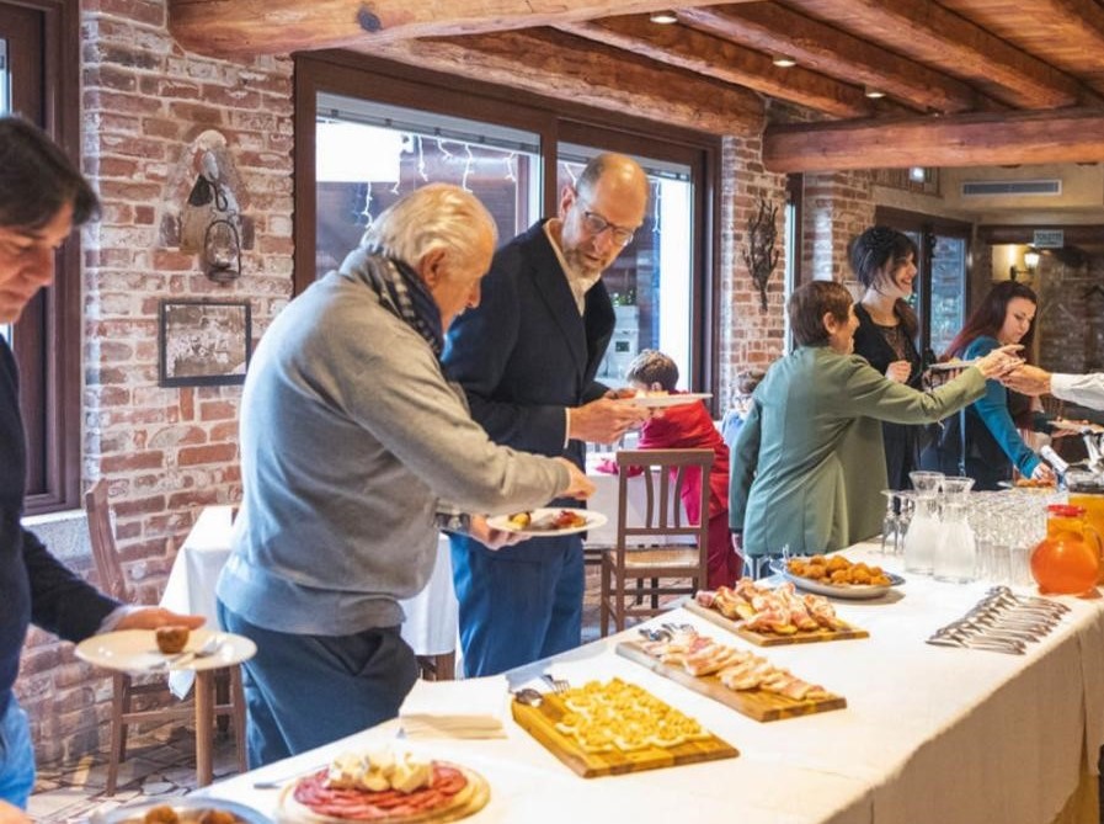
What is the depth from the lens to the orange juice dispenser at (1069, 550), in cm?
303.9
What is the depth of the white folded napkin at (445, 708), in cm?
209.0
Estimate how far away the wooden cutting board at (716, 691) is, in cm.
214.8
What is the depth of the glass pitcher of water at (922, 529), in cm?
320.7
